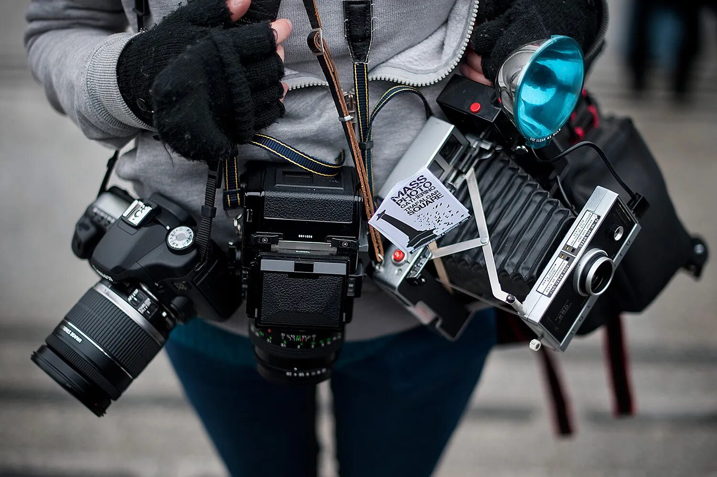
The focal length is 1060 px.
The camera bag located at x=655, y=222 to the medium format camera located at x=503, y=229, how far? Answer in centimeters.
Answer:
16.5 cm
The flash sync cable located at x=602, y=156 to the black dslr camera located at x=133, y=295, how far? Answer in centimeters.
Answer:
42.4 cm
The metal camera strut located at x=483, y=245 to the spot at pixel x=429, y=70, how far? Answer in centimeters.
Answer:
16.2 cm
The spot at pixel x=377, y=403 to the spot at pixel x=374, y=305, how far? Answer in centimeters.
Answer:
13.6 cm
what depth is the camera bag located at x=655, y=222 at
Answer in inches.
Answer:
38.0 in
